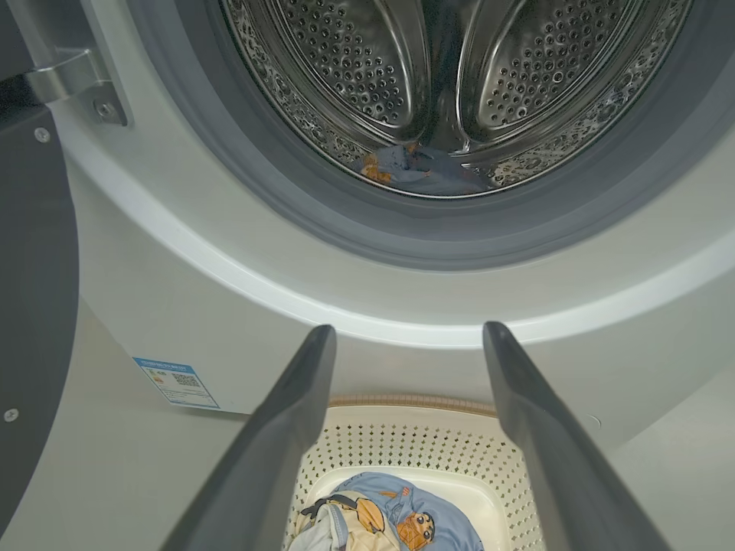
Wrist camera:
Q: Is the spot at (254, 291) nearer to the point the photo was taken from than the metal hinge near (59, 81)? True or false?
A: False.
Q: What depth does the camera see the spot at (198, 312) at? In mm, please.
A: 333 mm.
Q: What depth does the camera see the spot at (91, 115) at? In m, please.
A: 0.235 m.
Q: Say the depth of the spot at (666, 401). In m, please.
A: 0.319 m.
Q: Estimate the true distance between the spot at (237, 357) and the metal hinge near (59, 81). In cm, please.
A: 25.8 cm.
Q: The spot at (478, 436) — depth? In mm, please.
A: 372 mm.
